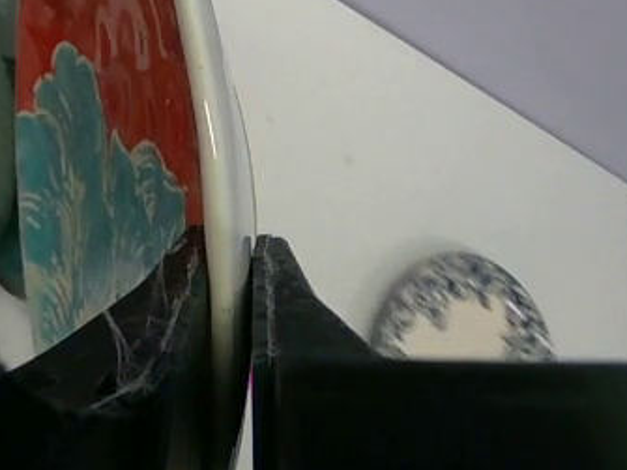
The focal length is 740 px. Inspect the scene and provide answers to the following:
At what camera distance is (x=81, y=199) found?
0.207m

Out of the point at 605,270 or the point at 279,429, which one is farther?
the point at 605,270

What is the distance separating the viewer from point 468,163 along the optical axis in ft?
2.409

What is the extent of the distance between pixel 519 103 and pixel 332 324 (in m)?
0.729

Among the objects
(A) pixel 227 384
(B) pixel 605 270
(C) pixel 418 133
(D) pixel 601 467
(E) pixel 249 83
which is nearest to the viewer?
(D) pixel 601 467

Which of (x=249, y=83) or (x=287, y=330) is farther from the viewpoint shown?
(x=249, y=83)

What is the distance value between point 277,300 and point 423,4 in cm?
61.2

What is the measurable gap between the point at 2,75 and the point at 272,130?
0.907ft

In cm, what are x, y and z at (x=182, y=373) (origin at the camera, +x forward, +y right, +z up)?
(8.2, -1.5, -1.5)

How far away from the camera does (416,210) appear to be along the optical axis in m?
0.685

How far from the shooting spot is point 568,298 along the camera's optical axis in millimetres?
781

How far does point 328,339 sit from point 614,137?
780mm

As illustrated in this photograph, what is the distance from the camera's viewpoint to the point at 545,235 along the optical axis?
77.9 cm

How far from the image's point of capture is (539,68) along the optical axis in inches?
28.08

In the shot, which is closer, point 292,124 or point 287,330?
point 287,330

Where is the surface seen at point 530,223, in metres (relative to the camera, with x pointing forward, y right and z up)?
(0.769, 0.221, 0.013)

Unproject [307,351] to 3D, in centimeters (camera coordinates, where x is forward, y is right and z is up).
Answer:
(8.6, -0.1, -1.3)

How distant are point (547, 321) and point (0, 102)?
574mm

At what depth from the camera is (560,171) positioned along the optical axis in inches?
31.96

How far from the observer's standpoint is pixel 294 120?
2.051ft

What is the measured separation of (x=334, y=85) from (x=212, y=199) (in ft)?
1.843

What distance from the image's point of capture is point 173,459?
6.9 cm

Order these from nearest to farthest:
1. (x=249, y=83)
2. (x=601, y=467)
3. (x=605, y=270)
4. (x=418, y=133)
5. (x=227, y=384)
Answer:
(x=601, y=467) < (x=227, y=384) < (x=249, y=83) < (x=418, y=133) < (x=605, y=270)
